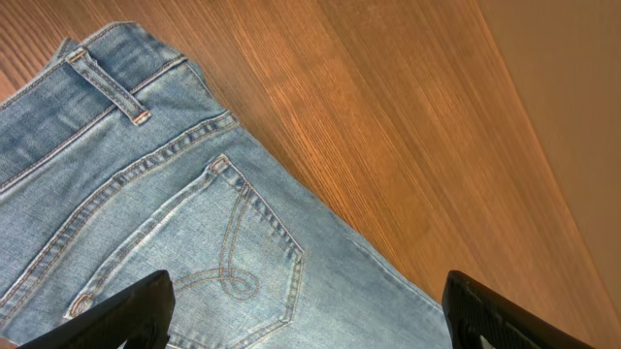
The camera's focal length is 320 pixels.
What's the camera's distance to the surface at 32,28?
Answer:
Depth: 0.229 m.
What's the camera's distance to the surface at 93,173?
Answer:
Depth: 0.237 m.
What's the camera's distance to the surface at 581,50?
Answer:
Depth: 0.402 m.
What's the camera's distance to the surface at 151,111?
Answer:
Depth: 0.258 m.
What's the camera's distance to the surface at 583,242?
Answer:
Depth: 0.528 m.
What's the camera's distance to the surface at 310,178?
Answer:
Depth: 0.316 m.
